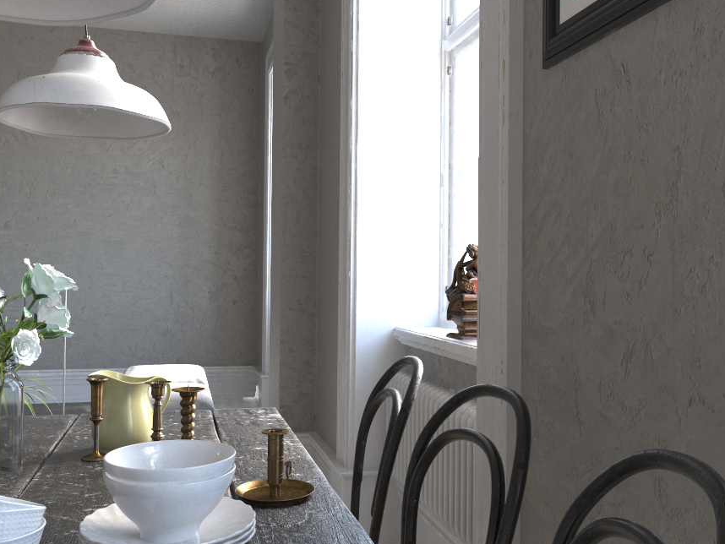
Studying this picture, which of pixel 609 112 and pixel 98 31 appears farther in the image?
pixel 98 31

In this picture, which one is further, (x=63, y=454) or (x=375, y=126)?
(x=375, y=126)

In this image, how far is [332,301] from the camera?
362cm

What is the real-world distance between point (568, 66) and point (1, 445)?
1269 millimetres

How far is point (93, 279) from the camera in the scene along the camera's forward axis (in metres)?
6.62

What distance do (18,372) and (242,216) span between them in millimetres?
2341

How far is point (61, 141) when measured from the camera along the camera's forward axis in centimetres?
657

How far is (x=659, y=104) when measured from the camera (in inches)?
45.4

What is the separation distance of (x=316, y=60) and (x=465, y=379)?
2.20 meters

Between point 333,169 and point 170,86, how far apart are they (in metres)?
3.72

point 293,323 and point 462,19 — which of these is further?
point 293,323

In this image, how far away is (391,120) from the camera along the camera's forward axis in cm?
316

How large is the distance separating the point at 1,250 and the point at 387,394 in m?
5.57

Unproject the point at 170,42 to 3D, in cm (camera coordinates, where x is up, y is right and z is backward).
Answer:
(208, -174, -679)

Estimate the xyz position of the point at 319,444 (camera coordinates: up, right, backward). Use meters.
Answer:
(-0.85, -0.21, -3.68)

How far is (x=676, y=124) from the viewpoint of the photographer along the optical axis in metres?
1.11

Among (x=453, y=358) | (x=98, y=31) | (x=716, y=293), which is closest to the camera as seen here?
(x=716, y=293)

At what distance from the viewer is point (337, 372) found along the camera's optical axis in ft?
10.9

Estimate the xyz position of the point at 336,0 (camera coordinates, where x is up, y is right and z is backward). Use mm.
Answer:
(1314, -125, -3610)

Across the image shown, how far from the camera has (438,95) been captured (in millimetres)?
3215

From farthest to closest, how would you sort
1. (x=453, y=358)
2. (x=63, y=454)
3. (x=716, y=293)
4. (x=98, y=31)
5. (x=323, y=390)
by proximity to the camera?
(x=98, y=31)
(x=323, y=390)
(x=453, y=358)
(x=63, y=454)
(x=716, y=293)

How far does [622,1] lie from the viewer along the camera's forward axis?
1.22 metres

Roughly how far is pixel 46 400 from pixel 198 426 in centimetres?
518
